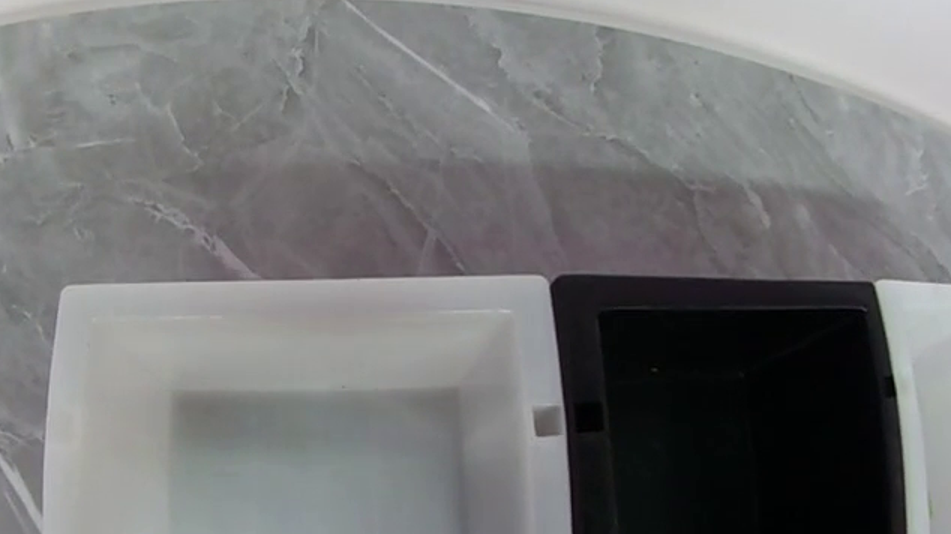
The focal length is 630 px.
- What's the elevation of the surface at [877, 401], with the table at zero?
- It's 76 millimeters up.
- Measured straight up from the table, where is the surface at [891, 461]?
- Its height is 78 millimeters.
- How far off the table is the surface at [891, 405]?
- It's 79 millimeters up.
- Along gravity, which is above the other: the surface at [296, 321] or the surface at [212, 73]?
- The surface at [296, 321] is higher.
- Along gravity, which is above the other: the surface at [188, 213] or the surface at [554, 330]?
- It's the surface at [554, 330].
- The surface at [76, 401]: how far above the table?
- It's 78 millimeters up.
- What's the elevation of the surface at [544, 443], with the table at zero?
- Its height is 78 millimeters.
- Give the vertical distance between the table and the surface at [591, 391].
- It's 80 millimeters up.
